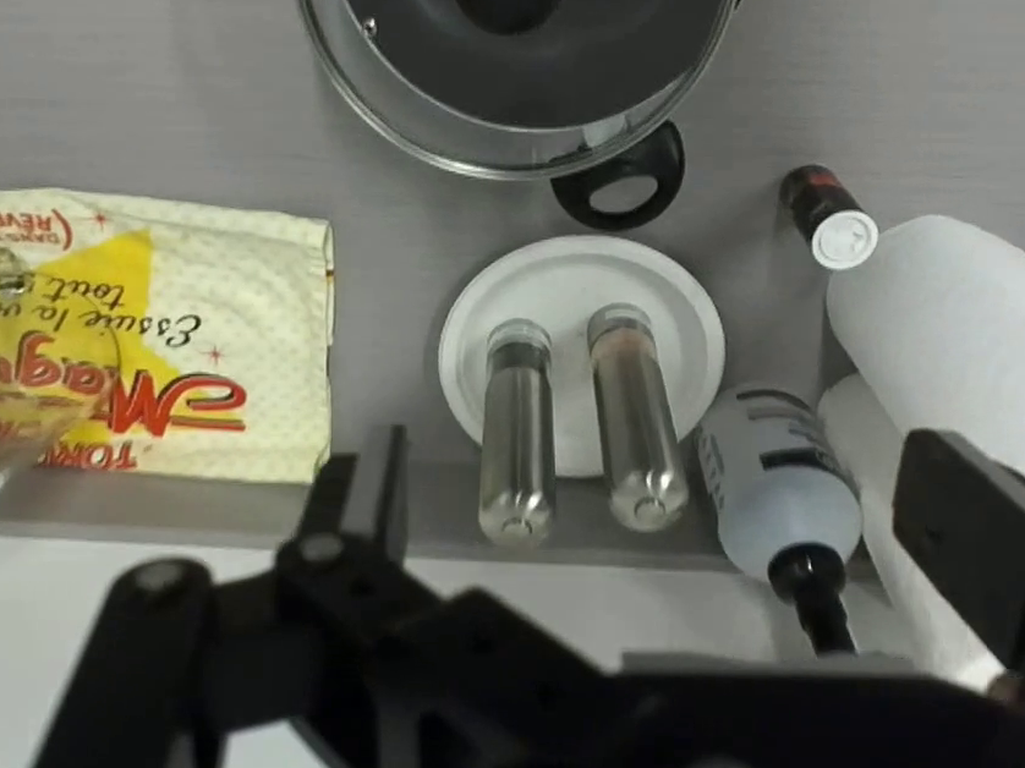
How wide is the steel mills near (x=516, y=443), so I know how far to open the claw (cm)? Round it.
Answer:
5 cm
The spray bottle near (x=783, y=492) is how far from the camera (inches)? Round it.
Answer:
25 in
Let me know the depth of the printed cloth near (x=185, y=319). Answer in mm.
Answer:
739 mm
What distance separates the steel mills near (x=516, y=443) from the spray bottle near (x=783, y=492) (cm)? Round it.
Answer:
20 cm
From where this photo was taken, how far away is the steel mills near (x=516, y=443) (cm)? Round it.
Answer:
61 cm
